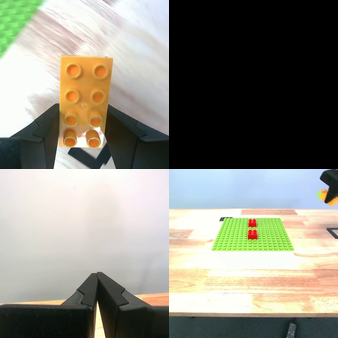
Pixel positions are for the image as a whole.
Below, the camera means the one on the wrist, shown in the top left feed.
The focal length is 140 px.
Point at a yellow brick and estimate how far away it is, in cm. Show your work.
Position in the image: (84, 100)
Edge pixels: (59, 101), (107, 102)
Size in pixels = √((107 − 59)² + (102 − 101)²) = 48 px
Actual size ≈ 3.2 cm
Distance = focal length × actual size / size in pixels = 140 × 3.2 / 48 = 9.3 cm
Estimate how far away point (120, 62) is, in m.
0.235
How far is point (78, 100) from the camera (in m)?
0.093
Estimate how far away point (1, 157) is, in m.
0.035
